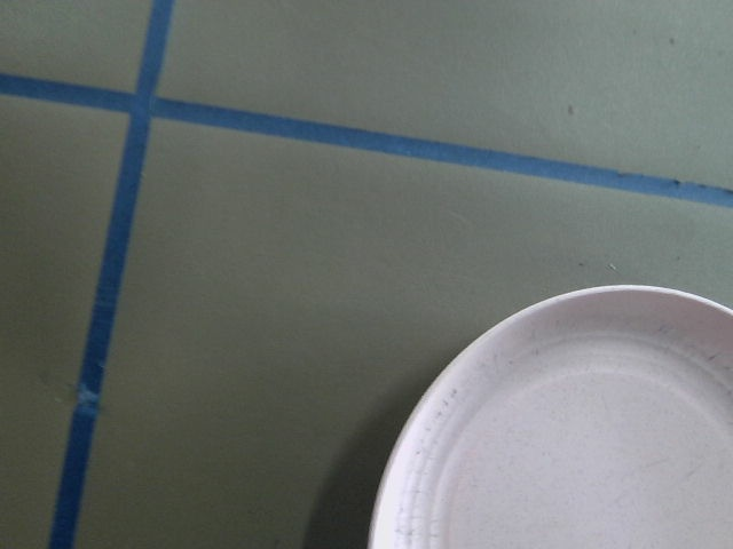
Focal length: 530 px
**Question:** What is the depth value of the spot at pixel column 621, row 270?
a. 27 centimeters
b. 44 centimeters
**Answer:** a.

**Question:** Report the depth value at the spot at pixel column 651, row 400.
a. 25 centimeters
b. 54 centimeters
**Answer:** a.

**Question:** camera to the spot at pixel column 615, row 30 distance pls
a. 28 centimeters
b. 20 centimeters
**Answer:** a.

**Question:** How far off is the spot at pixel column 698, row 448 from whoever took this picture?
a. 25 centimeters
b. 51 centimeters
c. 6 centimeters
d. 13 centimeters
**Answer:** a.

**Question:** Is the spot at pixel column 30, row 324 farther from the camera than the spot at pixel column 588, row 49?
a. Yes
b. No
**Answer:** b.

